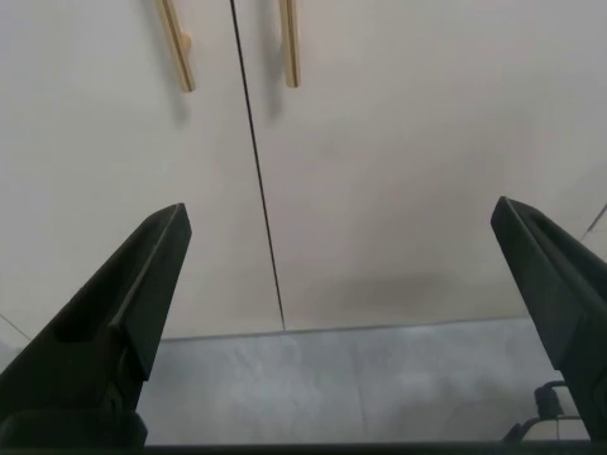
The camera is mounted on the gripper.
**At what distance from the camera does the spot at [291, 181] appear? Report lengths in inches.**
17.5 inches.

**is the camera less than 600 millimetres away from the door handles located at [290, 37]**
Yep.

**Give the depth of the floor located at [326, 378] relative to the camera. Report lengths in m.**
0.799 metres.

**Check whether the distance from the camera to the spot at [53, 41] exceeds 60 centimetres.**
Nope.

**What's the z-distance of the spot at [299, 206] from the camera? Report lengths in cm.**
47.6 centimetres.

